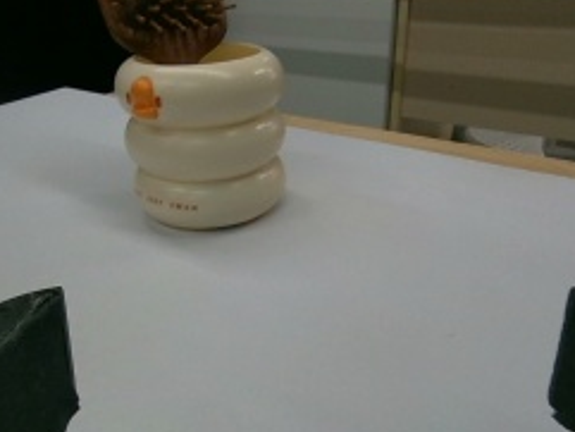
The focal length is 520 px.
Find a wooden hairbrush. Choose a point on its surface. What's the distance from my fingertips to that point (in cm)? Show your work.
Where the fingertips would meet: at (304, 304), depth ≈ 11.2 cm
Wooden hairbrush: at (165, 20), depth ≈ 30.5 cm
Ahead = object depth - fingertip depth = 30.5 - 11.2 = 19.3 cm
Right of the fingertips ≈ -6.6 cm
Down from the fingertips ≈ -15.6 cm
Distance = √(ahead² + right² + down²) = √(19.3² + (-6.6)² + (-15.6)²) = 25.7 cm
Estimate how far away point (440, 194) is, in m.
0.364
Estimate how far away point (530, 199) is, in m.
0.352
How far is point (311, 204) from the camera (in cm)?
36.0
